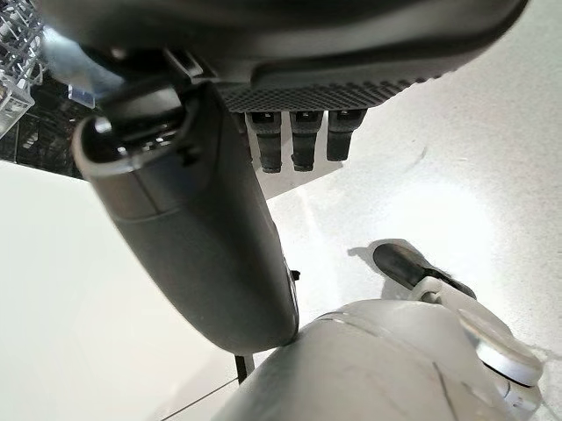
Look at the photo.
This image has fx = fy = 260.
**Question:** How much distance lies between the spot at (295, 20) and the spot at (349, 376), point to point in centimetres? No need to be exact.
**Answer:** 8

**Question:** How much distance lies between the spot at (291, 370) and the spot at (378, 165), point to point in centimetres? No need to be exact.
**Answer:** 62

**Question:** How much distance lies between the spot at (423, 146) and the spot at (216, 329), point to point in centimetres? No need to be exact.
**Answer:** 65

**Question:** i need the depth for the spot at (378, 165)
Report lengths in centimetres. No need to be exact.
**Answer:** 63

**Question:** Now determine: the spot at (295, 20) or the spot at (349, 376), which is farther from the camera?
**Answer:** spot at (349, 376)

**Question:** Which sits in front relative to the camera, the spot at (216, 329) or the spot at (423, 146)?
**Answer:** spot at (216, 329)

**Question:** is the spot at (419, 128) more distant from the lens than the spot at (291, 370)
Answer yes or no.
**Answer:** yes

